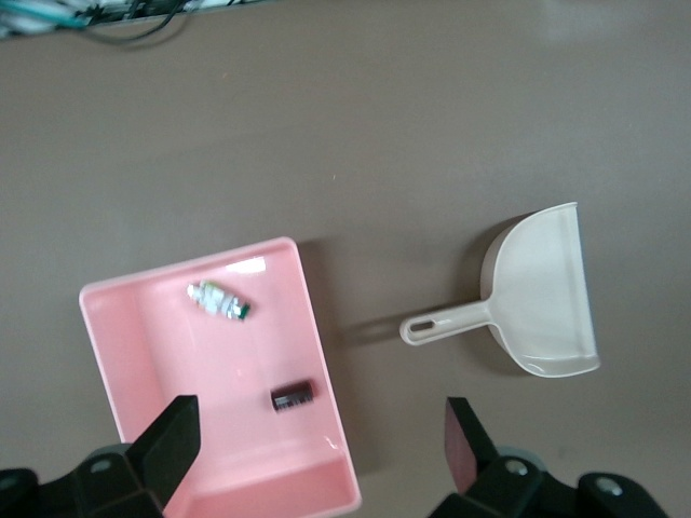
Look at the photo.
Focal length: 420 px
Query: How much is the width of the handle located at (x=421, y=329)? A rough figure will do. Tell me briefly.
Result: Width-wise, the handle located at (x=421, y=329) comes in at 33 millimeters.
